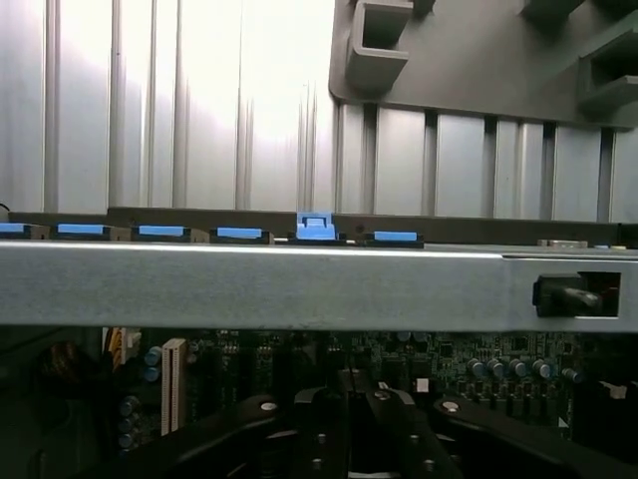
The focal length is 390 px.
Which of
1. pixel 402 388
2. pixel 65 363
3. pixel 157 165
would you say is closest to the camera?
pixel 65 363

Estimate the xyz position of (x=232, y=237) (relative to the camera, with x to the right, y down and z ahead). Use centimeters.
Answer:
(-2.1, -0.2, 9.8)

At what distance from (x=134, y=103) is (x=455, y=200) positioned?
0.210m

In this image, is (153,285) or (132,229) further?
(132,229)

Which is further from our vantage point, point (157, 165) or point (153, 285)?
point (157, 165)

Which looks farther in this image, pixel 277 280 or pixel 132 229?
pixel 132 229

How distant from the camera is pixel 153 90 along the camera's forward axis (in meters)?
0.241

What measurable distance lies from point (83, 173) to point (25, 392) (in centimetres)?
13.3

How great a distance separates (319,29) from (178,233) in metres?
0.201

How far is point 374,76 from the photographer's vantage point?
22.6 centimetres

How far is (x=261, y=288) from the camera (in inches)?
3.15

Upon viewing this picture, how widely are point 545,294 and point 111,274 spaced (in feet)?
0.296

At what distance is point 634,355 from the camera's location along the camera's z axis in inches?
9.47

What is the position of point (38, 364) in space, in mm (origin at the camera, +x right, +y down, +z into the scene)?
(-118, 51, 163)

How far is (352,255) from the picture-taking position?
3.18 inches

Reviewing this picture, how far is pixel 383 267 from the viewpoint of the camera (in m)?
0.081

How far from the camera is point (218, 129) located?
0.244 meters

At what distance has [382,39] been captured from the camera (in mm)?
229

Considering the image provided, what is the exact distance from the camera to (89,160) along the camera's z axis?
0.239m

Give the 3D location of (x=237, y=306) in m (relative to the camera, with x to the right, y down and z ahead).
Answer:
(-0.016, 0.013, 0.080)

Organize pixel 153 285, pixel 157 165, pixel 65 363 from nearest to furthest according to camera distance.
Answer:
pixel 153 285 → pixel 65 363 → pixel 157 165

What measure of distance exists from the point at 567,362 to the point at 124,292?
25.9 centimetres

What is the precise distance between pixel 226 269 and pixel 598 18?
0.302m
